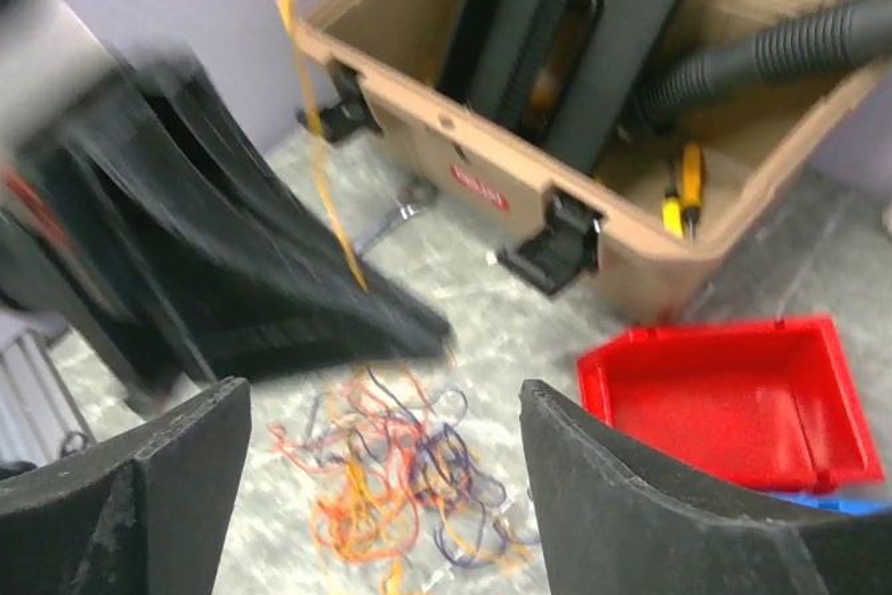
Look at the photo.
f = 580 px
**Question:** how far forward along the gripper's pointing direction is the black hose relative to the finger tips
Give it in metres.
**Answer:** Roughly 0.306 m

**Question:** Guess how far the glossy red plastic bin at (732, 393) is from the lens. Give it in metres.
**Answer:** Roughly 0.480 m

**Question:** Sideways distance, fingertips to the glossy red plastic bin? Give it in metres.
**Answer:** Right: 0.280 m

